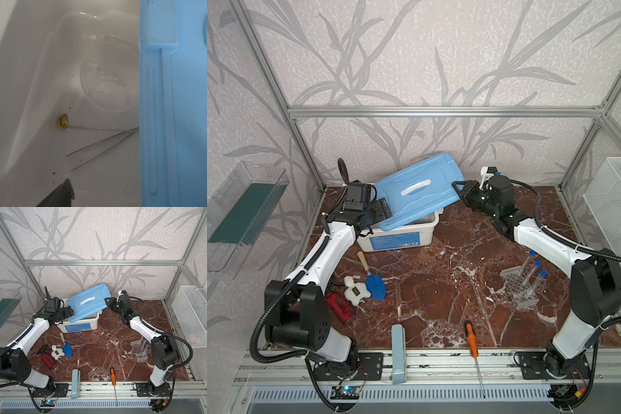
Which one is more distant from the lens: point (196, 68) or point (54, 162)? point (54, 162)
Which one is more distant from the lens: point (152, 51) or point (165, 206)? point (152, 51)
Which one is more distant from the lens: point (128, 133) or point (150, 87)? point (128, 133)
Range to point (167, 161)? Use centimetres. 9.0
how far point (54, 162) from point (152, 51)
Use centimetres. 22.0
